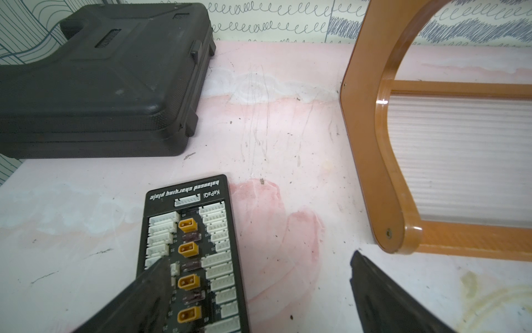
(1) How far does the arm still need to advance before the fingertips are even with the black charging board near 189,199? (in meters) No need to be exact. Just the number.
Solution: 0.06
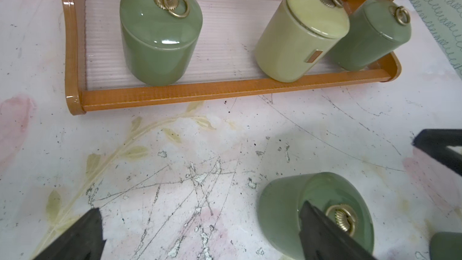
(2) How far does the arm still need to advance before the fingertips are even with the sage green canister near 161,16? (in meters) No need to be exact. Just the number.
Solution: 0.12
